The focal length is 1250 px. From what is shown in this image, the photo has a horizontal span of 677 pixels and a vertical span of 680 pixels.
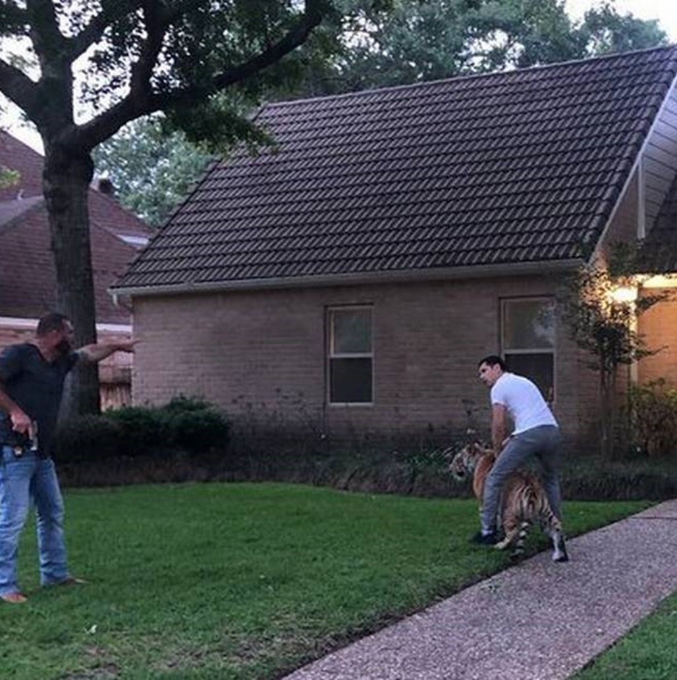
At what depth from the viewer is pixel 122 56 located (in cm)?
1692

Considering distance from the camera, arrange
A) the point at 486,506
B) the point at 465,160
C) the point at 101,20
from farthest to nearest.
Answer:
the point at 465,160, the point at 101,20, the point at 486,506

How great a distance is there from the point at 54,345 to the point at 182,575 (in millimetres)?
1928

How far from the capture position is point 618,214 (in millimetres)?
17859

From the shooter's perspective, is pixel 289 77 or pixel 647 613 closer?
pixel 647 613

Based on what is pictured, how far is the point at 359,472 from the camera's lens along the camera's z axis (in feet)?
53.9

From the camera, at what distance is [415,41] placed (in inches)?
1353

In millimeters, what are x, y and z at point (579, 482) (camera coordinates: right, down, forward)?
(2833, 1670, 14711)

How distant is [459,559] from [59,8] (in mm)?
10219

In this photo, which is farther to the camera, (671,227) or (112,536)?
(671,227)

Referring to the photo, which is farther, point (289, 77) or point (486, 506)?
point (289, 77)

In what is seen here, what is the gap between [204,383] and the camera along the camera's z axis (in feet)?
67.1

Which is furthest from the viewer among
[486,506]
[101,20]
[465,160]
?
[465,160]

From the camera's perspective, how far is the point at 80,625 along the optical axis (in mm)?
7492

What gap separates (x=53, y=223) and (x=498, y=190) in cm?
658

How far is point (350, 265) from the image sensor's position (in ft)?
61.4

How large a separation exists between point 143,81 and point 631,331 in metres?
7.19

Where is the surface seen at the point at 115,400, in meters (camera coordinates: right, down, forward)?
(-4.56, 1.24, 25.64)

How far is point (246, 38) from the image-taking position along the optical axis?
1742cm

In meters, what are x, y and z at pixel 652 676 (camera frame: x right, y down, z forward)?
(1.63, 1.75, 6.52)

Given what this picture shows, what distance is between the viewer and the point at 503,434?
33.1 ft

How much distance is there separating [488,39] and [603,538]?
2680 cm

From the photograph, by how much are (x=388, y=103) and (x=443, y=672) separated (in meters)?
17.1
